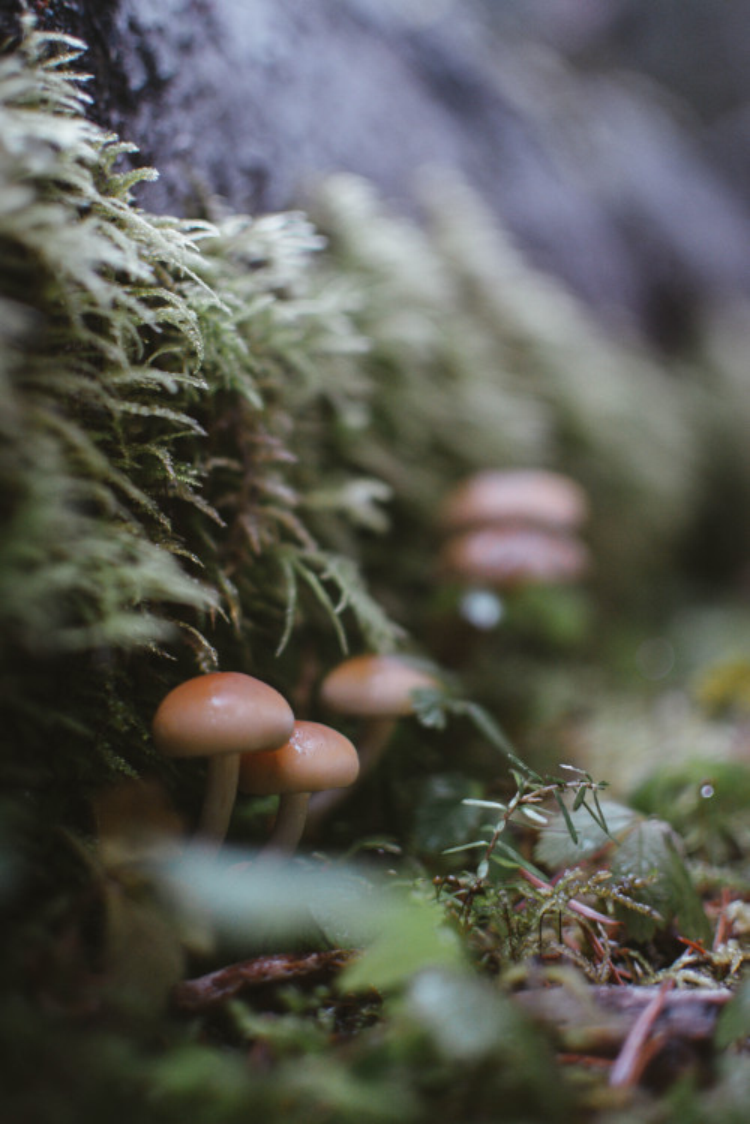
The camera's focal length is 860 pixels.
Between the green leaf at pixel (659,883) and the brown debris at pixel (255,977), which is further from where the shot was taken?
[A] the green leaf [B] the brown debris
A
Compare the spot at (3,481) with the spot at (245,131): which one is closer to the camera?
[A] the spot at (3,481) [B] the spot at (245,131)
A
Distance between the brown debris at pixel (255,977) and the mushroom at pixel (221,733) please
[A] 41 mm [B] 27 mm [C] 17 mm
A
